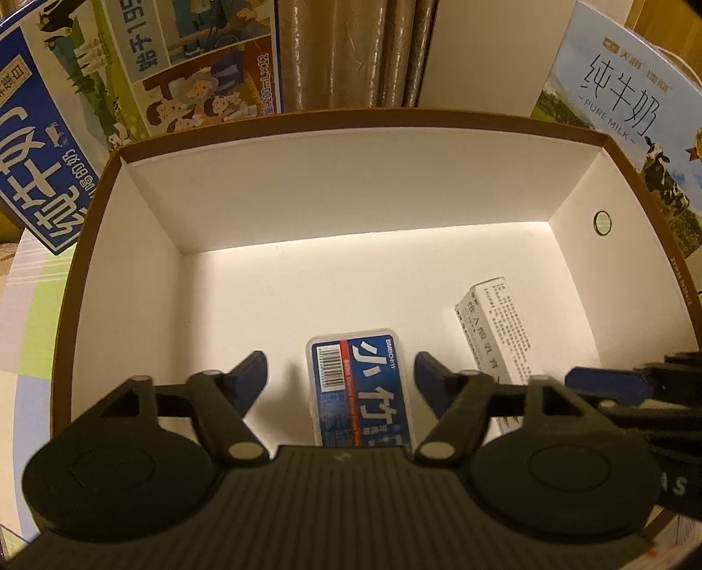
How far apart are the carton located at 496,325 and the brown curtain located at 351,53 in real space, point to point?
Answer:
I get 47.1 in.
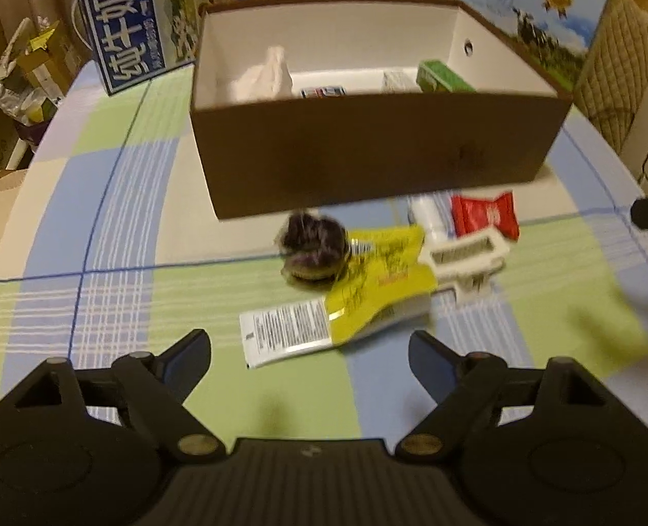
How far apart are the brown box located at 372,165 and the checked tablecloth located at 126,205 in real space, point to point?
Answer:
I get 9.4 in.
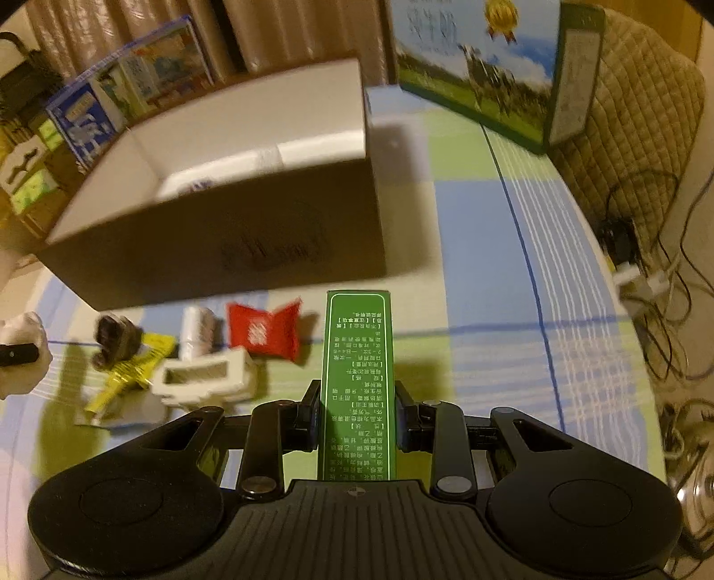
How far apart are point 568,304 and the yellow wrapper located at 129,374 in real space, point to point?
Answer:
I get 14.1 in.
